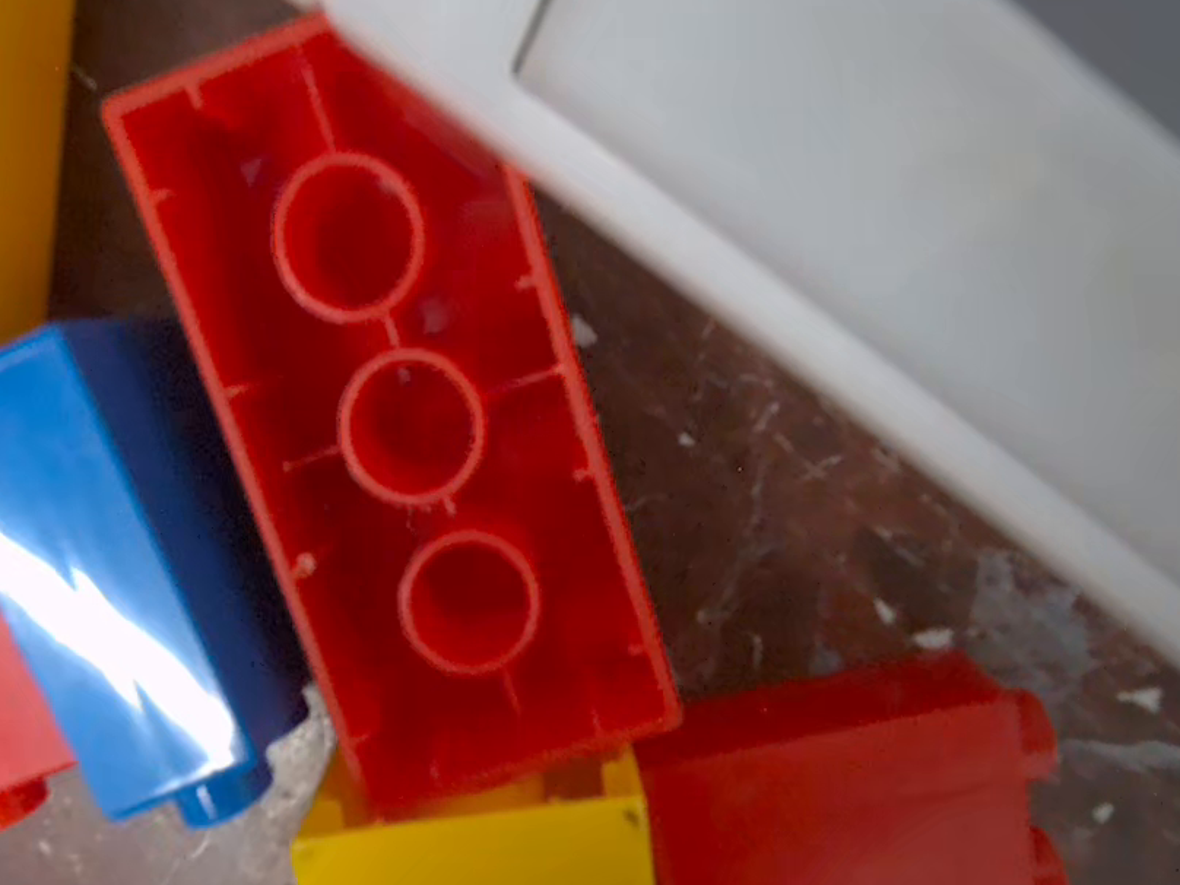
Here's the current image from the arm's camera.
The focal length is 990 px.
Is the list [the red lego at (342,230), the blue brick at (70,437)] already sorted by image x from largest to smallest, with x growing rightward?
A) no
B) yes
-> B
To slide the red lego at (342,230) toward the centre of the photo, which side of it should you push on, right or left?
A) left
B) right
-> A
